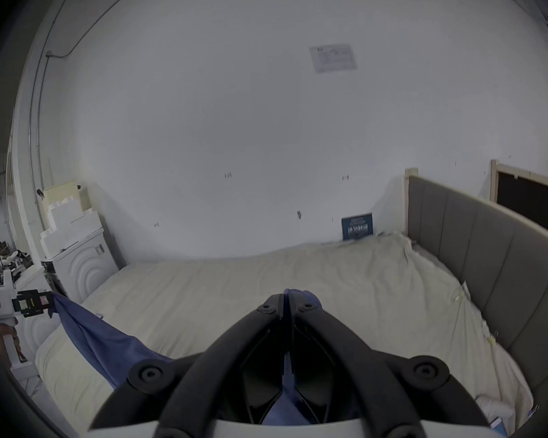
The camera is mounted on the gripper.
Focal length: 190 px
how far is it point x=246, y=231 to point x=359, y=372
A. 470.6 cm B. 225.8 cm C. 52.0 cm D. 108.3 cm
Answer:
D.
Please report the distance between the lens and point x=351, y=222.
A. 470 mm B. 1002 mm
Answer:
B.
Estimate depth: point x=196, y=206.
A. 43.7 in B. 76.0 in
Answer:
A.
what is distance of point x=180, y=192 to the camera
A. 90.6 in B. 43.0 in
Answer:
B.
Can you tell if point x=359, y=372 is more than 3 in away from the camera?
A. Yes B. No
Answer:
B.
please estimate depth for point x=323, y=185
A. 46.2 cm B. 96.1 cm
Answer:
B.
